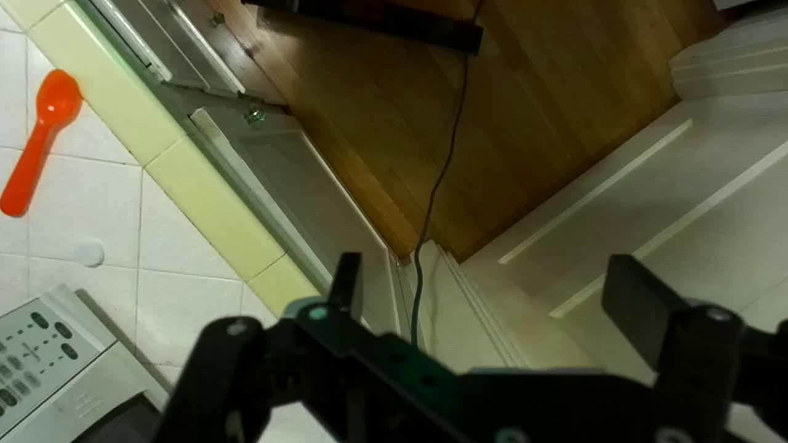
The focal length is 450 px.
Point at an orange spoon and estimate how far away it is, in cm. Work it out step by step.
Position in the image: (58, 100)
Edges: (16, 217), (68, 74)
Span in pixels = √((68 − 16)² + (217 − 74)²) = 152 px
True span ≈ 15.3 cm
Depth = focal length × true span ÷ span in pixels = 450 × 15.3 ÷ 152 = 45.3 cm
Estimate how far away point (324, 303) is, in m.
0.12
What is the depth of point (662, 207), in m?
1.04
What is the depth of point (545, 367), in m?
0.81
